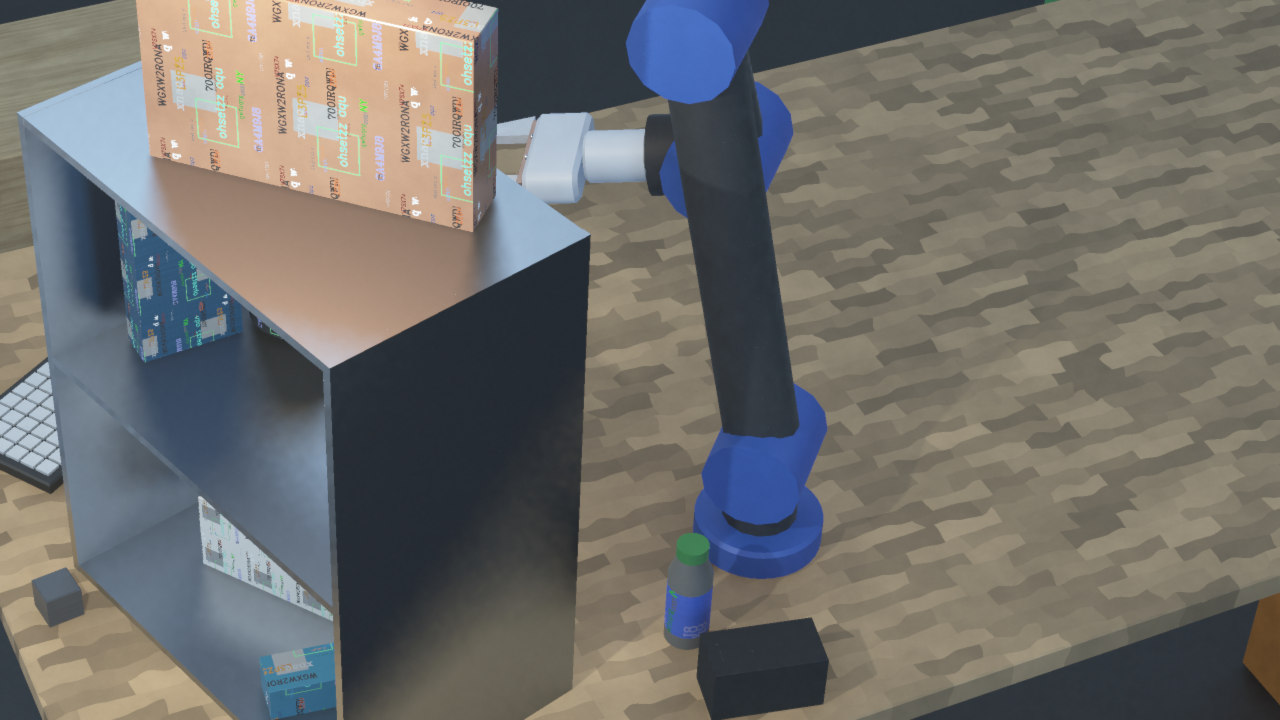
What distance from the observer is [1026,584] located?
2.62 metres

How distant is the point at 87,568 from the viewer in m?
2.57

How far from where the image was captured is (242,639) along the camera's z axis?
2509 mm

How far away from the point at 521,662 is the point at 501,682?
2.5cm

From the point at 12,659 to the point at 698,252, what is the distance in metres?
1.52

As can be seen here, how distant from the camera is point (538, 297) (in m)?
2.15

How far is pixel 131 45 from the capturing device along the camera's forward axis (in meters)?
4.28

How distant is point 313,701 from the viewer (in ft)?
7.99

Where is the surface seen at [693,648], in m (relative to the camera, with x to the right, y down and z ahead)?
(0.050, 0.270, 2.536)

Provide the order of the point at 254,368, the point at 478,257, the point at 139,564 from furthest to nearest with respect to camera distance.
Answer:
1. the point at 139,564
2. the point at 254,368
3. the point at 478,257

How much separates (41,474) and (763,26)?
7.885 ft

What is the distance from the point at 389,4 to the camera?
2.07 metres

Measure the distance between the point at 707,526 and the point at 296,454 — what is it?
1.538ft

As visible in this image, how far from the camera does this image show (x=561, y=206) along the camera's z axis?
10.020 feet

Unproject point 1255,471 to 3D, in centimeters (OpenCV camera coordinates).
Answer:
(62.6, 11.3, 276.2)

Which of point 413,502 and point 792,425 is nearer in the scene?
point 413,502

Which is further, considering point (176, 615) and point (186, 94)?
point (176, 615)
